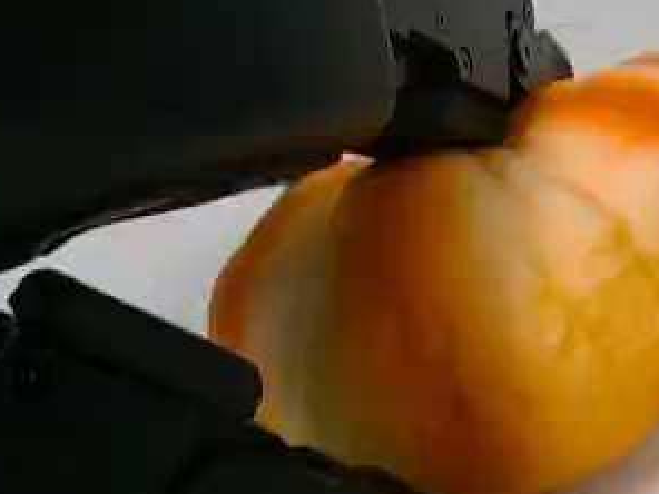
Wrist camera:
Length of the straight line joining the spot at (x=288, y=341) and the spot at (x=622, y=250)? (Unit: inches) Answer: roughly 2.1 inches
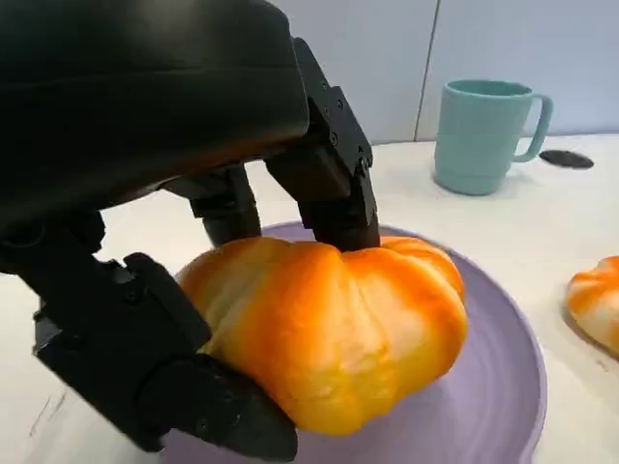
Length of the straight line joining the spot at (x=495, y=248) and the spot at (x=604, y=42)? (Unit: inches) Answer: roughly 12.8 inches
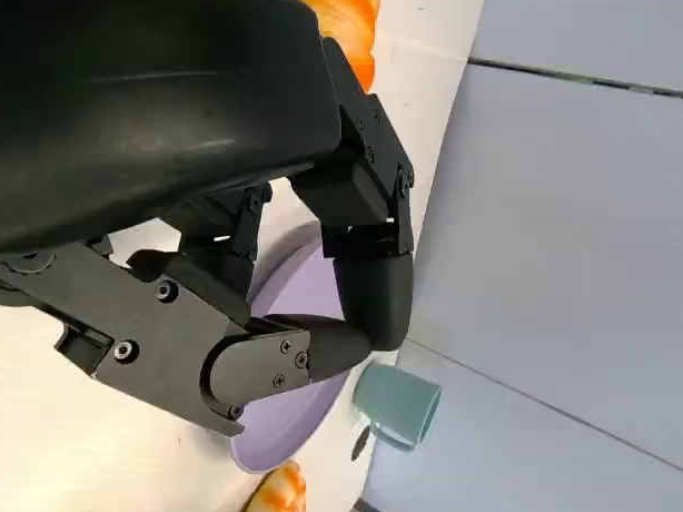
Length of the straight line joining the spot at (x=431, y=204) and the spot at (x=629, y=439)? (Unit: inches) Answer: roughly 14.5 inches
